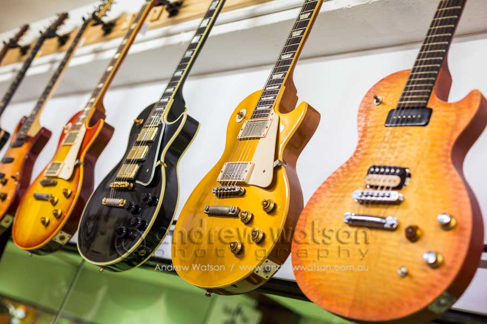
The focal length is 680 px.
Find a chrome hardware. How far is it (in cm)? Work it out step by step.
Position in the image: (370, 221)
Edges: (343, 218), (397, 224)
Size in the image = √((397 − 343)² + (224 − 218)²) = 54 px
Physical size ≈ 9.6 cm
Depth = focal length × physical size / size in the image = 680 × 9.6 / 54 = 120.9 cm
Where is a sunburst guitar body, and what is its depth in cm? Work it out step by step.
Position in the image: (60, 189)
Edges: (28, 250), (98, 119)
Size in the image = √((98 − 28)² + (250 − 119)²) = 149 px
Physical size ≈ 39.2 cm
Depth = focal length × physical size / size in the image = 680 × 39.2 / 149 = 178.9 cm
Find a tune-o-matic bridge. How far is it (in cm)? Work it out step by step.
Position in the image: (377, 196)
Edges: (352, 195), (403, 197)
Size in the image = √((403 − 352)² + (197 − 195)²) = 51 px
Physical size ≈ 9.2 cm
Depth = focal length × physical size / size in the image = 680 × 9.2 / 51 = 122.7 cm
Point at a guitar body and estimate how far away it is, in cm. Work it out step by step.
Position in the image: (224, 230)
Edges: (204, 288), (302, 103)
Size in the image = √((302 − 204)² + (288 − 103)²) = 209 px
Physical size ≈ 42.3 cm
Depth = focal length × physical size / size in the image = 680 × 42.3 / 209 = 137.6 cm
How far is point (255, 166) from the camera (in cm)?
141.4
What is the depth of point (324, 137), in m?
1.72
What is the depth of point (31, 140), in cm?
211.8
